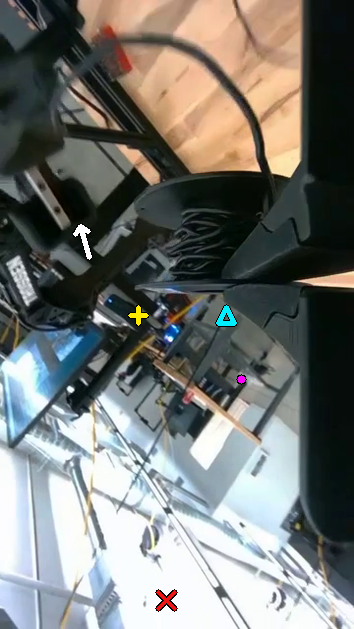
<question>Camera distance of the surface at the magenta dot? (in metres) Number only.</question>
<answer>3.70</answer>
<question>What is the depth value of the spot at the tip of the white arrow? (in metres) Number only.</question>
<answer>0.26</answer>
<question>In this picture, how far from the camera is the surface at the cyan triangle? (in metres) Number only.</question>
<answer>3.34</answer>
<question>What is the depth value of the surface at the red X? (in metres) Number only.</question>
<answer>3.13</answer>
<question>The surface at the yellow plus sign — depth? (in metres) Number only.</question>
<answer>1.10</answer>
